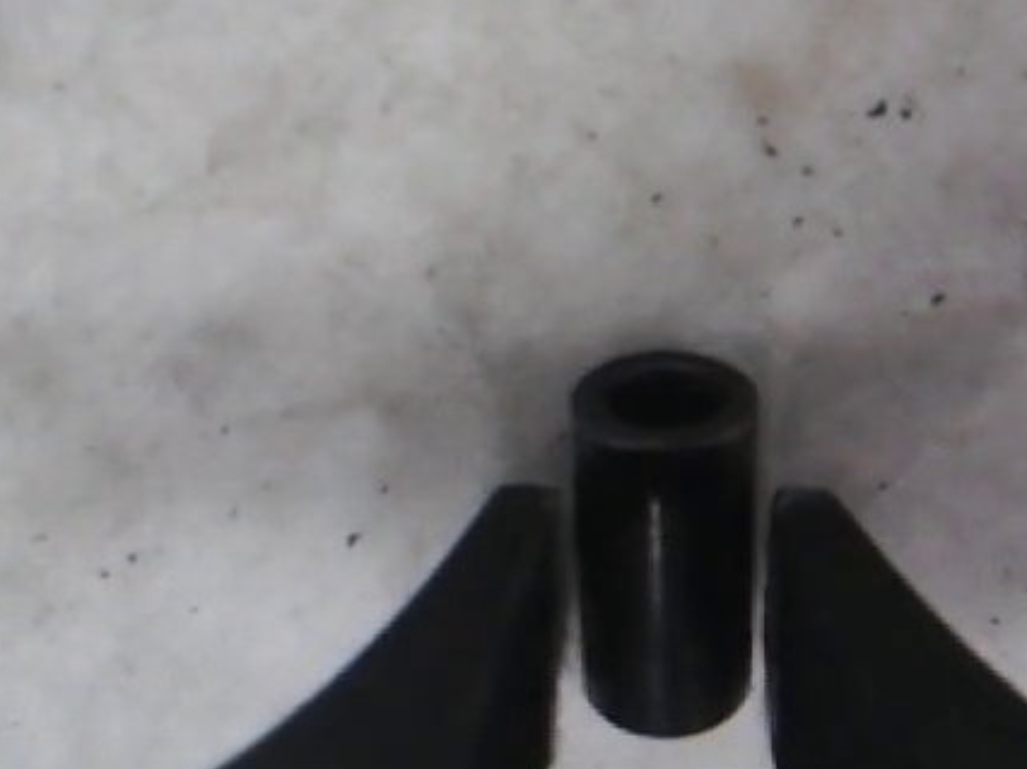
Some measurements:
1. Can I get the width of the short black cylindrical sleeve?
0.7 in
2. how long the short black cylindrical sleeve in real life
1: 1.4 in
2: 0.7 in
1: 1.4 in
3. Along the viewing direction, how far away is the white padded bench cover?
1: 2.1 in
2: 1.1 in
3: 4.1 in
3: 4.1 in
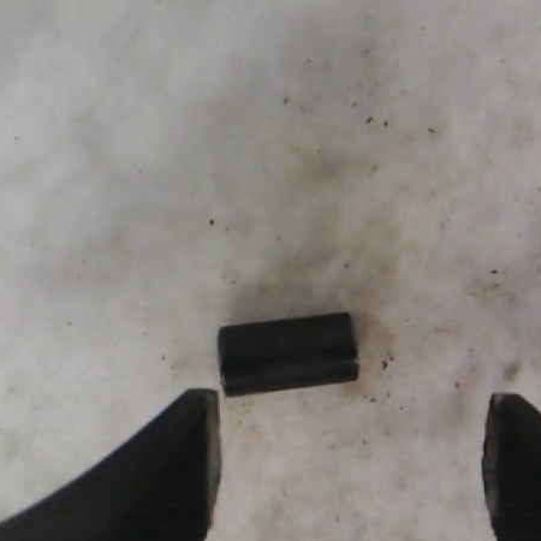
4. Along the viewing direction, how far away is the short black cylindrical sleeve?
1: 1.9 in
2: 1.1 in
3: 5.7 in
4: 3.3 in
3: 5.7 in
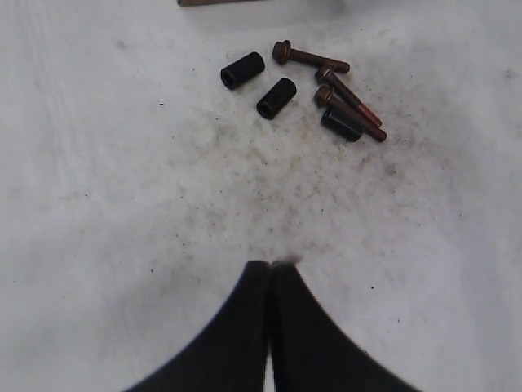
5. Along the viewing direction, how far away is the short black cylindrical sleeve?
1: 12.5 in
2: 5.9 in
1: 12.5 in
